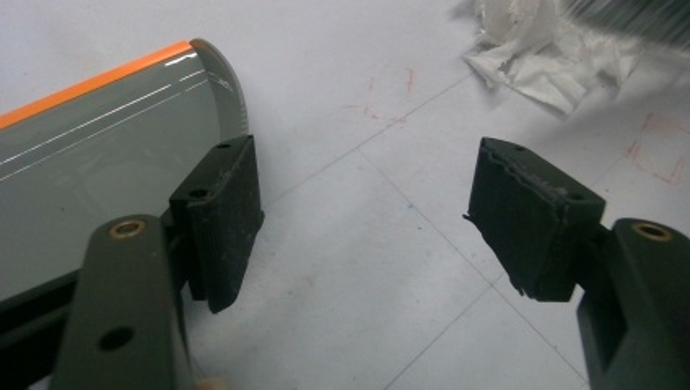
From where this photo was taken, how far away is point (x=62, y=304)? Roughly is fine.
That's 7 cm.
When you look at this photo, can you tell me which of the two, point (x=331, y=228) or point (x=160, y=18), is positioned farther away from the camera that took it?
Point (x=160, y=18) is the more distant one.
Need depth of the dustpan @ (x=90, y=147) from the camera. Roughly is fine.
It's roughly 18 cm from the lens.
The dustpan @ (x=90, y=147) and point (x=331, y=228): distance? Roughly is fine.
Best guess: 13 cm.
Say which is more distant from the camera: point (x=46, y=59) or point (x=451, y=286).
Point (x=46, y=59), I'd say.
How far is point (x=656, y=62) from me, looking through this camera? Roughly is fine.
Looks like 22 cm.
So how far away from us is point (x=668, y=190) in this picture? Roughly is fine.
18 cm or so.
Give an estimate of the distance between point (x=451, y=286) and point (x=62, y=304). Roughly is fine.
I'd say 13 cm.
